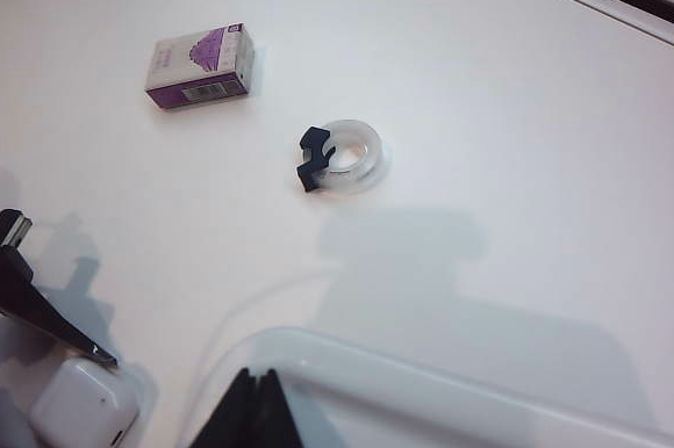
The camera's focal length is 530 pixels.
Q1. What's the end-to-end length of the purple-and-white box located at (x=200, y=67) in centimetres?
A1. 8.2

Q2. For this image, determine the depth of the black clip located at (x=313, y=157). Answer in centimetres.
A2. 32.3

